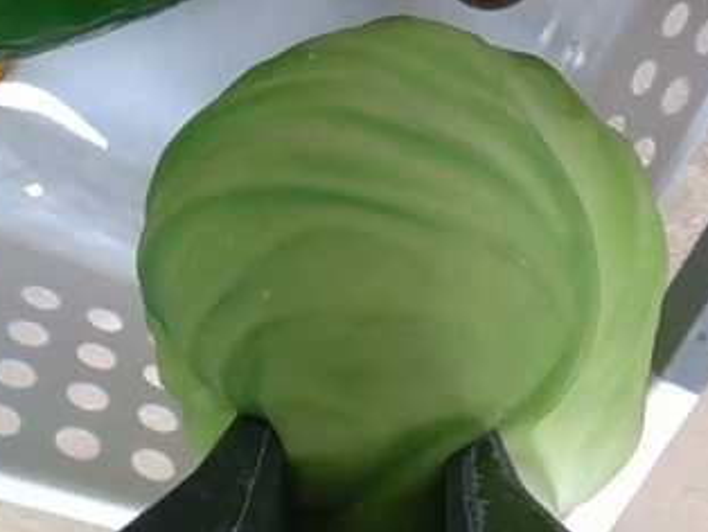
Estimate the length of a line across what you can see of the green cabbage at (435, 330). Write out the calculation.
Real span ~ 7.9 cm
Edges: (202, 447), (660, 218)
Span in pixels = sqrt((660 - 202)**2 + (447 - 218)**2) = 512 px
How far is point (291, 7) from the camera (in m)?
0.224
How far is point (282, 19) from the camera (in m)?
0.224
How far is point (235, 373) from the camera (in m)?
0.126
